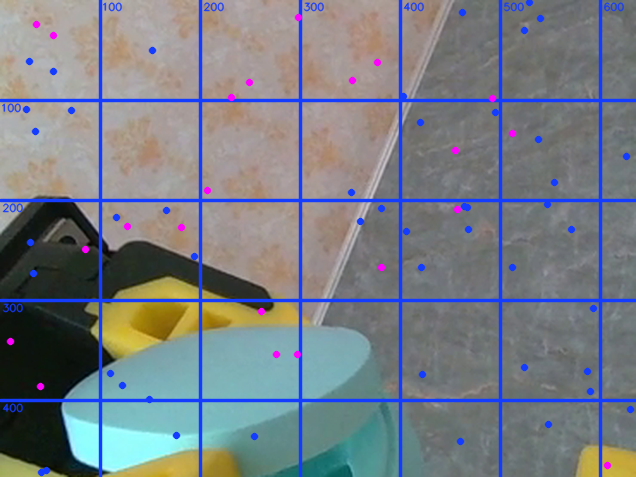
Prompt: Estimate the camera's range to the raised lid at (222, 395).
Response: Around 4.3 in.

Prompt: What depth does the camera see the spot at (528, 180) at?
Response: Somewhere near 21.1 in.

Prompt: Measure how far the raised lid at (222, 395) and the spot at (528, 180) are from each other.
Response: About 18.6 in, straight-line.

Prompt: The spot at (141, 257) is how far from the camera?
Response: Somewhere near 6.5 in.

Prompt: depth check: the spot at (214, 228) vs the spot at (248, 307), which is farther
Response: Farther: the spot at (214, 228)

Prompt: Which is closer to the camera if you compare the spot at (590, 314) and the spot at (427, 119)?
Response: The spot at (590, 314), I think.

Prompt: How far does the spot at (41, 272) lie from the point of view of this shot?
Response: Somewhere near 6.4 in.

